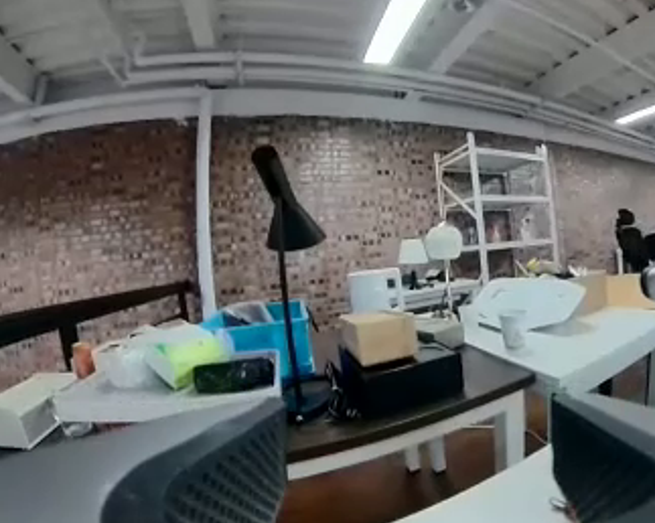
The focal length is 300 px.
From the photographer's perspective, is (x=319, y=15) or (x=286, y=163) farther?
(x=286, y=163)

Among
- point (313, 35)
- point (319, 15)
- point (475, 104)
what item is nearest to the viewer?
point (319, 15)

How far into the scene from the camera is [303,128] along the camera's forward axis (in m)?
2.738

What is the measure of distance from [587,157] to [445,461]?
15.151ft

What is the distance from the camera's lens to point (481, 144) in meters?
3.037

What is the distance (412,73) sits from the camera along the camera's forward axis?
230.2 centimetres

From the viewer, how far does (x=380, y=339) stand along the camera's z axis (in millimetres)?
555

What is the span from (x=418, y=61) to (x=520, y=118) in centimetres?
164.4

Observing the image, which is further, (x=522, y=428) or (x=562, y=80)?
(x=562, y=80)

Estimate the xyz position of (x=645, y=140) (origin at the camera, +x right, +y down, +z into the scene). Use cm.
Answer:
(493.0, -199.9, 298.6)

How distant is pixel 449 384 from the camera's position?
20.95 inches

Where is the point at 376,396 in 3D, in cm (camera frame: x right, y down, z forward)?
(7.6, 23.6, 51.1)

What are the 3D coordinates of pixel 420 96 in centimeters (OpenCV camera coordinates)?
(87.4, -170.4, 279.7)

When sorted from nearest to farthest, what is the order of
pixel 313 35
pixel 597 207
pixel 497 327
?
pixel 497 327 < pixel 313 35 < pixel 597 207

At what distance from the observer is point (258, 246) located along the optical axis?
268.1 centimetres

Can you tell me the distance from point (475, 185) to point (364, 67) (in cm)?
134.7

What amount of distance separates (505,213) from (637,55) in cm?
214.6

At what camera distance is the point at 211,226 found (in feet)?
8.658

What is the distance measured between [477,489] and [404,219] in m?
2.712

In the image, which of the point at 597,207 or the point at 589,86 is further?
the point at 597,207

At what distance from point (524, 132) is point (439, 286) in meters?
2.546

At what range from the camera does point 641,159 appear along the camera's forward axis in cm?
344.8

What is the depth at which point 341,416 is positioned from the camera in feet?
1.740
